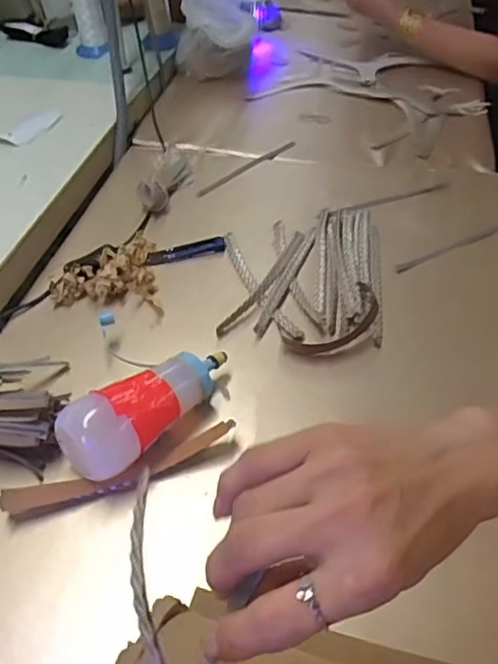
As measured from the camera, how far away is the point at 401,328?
579 millimetres

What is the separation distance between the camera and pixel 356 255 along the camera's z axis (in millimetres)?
656

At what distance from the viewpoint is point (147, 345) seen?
0.59m

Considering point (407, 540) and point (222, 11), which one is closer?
point (407, 540)

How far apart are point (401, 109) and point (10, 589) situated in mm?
833

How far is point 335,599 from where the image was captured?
200 millimetres

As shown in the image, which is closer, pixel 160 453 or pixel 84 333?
pixel 160 453

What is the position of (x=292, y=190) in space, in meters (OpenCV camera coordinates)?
(0.056, -0.182, 0.755)

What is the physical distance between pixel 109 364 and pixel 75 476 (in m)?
0.13

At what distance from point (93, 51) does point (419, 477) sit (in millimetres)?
994

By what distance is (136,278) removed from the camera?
24.64 inches

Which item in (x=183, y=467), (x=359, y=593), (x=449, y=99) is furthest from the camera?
(x=449, y=99)

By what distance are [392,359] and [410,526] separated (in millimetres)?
360

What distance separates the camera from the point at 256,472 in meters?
0.23

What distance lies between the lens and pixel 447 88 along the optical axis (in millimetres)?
956

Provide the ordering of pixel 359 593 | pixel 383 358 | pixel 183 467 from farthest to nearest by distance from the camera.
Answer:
pixel 383 358, pixel 183 467, pixel 359 593

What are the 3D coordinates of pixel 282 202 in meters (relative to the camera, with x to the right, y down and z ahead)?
(0.042, -0.161, 0.731)

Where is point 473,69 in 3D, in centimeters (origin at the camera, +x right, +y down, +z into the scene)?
(38.2, -44.4, 98.7)

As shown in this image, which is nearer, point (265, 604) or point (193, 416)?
point (265, 604)

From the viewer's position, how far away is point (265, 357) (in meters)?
0.57

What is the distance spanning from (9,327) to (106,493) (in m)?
0.23

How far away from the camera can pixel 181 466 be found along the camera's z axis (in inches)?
18.96

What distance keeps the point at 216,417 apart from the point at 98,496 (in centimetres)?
12.0
